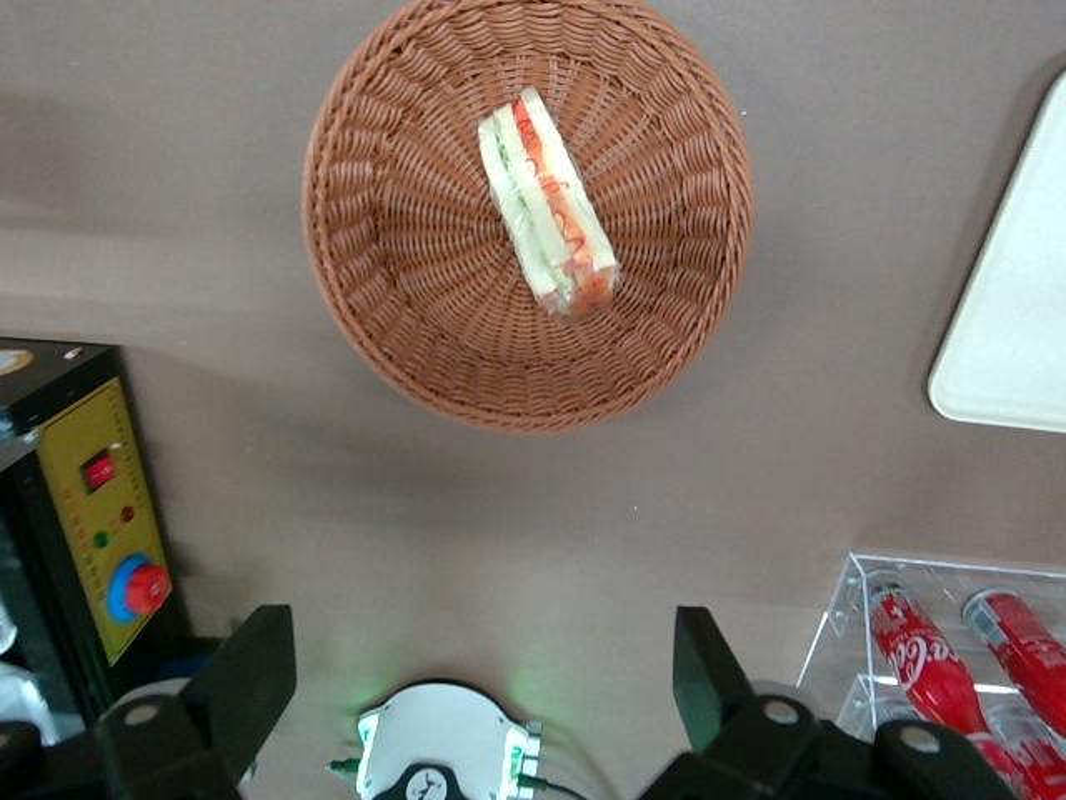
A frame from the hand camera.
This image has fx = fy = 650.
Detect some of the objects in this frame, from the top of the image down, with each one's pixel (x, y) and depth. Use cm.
- wrapped sandwich: [565, 255], 36.0 cm
- brown wicker basket: [413, 259], 47.8 cm
- white tray: [1001, 360], 50.1 cm
- black and yellow machine: [92, 602], 51.6 cm
- red Coca-Cola bottle: [1023, 647], 55.1 cm
- red Coca-Cola bottle: [926, 667], 50.3 cm
- clear plastic container: [845, 669], 65.5 cm

